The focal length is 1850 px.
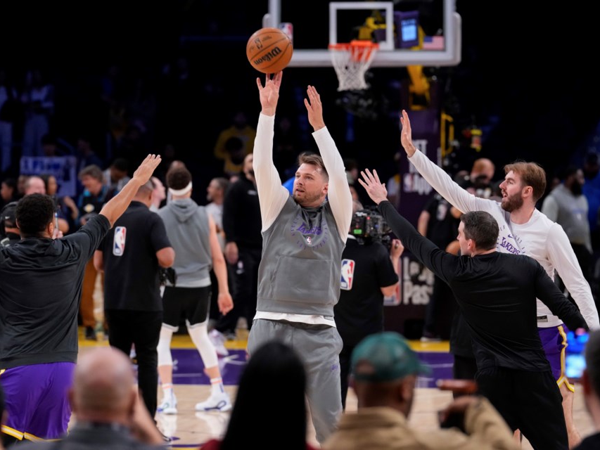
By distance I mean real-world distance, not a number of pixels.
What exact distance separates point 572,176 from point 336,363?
536 inches

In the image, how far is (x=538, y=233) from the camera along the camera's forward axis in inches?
480

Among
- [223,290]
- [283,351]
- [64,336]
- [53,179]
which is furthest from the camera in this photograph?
[53,179]

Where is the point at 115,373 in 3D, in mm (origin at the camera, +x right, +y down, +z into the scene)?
(-577, 464, 5813)

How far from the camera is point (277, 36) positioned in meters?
12.8

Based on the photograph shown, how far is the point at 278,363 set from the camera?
582cm

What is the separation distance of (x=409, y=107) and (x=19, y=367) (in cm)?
1599

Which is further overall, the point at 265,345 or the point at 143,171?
the point at 143,171

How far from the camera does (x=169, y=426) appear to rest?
15619 millimetres

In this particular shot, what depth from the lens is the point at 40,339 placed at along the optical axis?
397 inches

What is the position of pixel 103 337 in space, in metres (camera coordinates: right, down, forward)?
(-2.52, 1.45, 23.77)

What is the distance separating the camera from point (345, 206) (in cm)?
1139

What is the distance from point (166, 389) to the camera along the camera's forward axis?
656 inches

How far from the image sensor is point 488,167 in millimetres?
22419

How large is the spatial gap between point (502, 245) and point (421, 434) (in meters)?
6.05

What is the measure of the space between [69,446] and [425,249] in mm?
5386

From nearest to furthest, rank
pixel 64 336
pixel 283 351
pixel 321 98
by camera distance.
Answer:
pixel 283 351, pixel 64 336, pixel 321 98

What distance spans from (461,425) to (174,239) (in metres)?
10.7

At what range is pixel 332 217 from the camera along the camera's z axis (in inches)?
452

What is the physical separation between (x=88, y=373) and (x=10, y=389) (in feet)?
13.8

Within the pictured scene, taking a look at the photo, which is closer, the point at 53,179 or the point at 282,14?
the point at 53,179

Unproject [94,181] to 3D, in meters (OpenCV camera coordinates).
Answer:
(-2.52, -0.53, 22.80)

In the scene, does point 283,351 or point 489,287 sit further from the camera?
point 489,287
